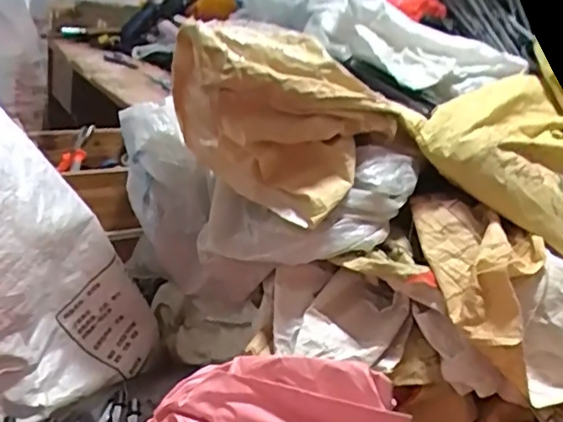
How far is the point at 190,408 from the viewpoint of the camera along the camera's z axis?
59.9cm

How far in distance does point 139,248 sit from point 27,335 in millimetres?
320

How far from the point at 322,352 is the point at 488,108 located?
0.392 m

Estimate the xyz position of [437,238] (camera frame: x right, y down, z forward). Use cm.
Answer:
(19.5, 3.4, 73.7)

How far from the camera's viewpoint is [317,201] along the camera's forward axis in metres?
0.697

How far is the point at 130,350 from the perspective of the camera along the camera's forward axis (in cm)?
78.1

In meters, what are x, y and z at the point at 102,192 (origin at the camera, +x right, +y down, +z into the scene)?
(-0.297, -0.031, 0.979)

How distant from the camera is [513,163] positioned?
2.359 ft

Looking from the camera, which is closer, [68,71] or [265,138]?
[265,138]

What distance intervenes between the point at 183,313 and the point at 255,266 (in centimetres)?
20.2

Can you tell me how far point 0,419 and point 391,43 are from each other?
0.751 meters

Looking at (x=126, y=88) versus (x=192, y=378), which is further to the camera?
(x=126, y=88)

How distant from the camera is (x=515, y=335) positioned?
0.645 m

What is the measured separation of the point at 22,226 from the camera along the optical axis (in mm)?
653

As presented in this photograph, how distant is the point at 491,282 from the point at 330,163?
0.759 ft

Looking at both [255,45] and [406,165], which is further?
[406,165]

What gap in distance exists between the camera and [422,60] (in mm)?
950

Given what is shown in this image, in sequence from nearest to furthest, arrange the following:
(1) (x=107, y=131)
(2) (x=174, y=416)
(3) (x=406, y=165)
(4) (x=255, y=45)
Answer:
(2) (x=174, y=416) → (4) (x=255, y=45) → (3) (x=406, y=165) → (1) (x=107, y=131)

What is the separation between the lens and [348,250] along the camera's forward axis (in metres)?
0.726

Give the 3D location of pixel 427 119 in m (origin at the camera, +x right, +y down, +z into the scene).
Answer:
(0.197, -0.123, 0.798)

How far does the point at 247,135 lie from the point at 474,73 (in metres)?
0.426

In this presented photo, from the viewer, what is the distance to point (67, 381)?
721mm

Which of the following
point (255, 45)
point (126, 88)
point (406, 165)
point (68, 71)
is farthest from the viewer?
point (68, 71)
